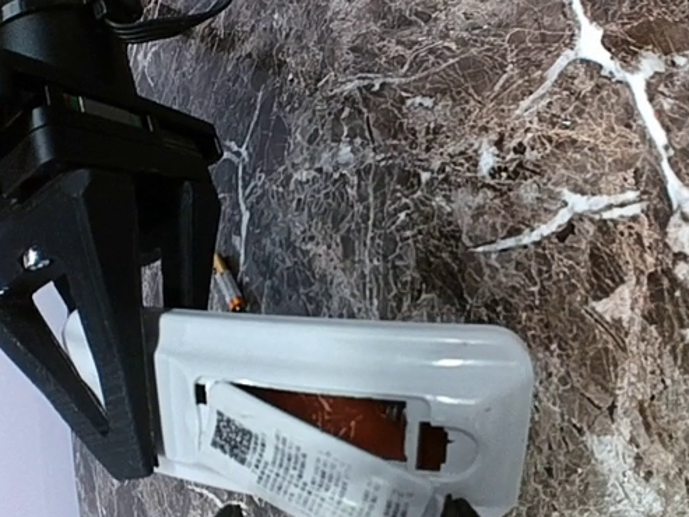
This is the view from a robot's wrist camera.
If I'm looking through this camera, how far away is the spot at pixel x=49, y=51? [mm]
109 mm

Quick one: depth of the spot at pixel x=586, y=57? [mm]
165 mm

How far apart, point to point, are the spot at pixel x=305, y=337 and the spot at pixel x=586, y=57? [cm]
15.7 cm

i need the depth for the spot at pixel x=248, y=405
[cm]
10.5 cm

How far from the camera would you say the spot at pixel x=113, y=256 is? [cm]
10.0 cm

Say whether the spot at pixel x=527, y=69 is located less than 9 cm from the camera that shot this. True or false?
false

